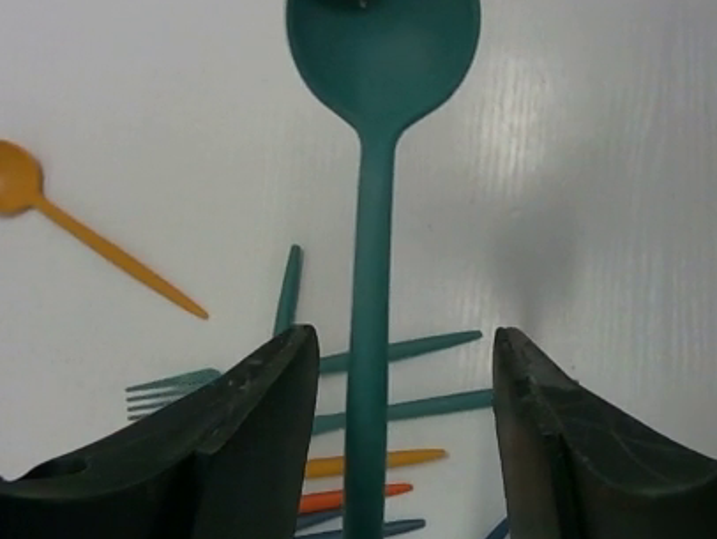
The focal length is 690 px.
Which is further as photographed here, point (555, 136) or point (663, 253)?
point (555, 136)

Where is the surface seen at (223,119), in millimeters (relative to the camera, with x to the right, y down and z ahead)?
(-73, -82, 387)

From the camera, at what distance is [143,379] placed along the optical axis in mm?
372

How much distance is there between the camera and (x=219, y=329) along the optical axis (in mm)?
364

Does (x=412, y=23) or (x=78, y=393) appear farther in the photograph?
(x=78, y=393)

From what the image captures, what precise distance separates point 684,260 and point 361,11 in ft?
0.725

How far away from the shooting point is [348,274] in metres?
0.349

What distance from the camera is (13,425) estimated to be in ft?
1.281

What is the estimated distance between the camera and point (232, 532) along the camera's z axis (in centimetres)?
9.4

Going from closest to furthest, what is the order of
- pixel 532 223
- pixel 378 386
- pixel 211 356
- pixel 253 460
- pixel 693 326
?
pixel 253 460 → pixel 378 386 → pixel 693 326 → pixel 532 223 → pixel 211 356

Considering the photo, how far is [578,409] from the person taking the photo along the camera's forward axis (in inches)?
3.72

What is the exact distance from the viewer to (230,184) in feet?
1.242

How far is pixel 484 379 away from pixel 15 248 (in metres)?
0.278

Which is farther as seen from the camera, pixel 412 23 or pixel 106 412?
pixel 106 412

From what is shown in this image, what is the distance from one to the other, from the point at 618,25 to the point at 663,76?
0.115 feet

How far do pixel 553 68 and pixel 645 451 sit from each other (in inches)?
11.59

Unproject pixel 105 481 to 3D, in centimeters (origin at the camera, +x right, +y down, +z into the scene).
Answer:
(-2.6, 2.2, 7.3)

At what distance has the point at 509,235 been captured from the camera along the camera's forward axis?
32.9cm

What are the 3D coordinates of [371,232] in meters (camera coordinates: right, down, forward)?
(0.003, -0.007, 0.139)

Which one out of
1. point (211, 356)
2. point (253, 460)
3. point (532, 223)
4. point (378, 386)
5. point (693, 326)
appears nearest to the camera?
point (253, 460)

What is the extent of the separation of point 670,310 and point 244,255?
0.213 m

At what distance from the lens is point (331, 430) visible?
335 mm

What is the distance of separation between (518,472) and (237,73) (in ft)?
1.068
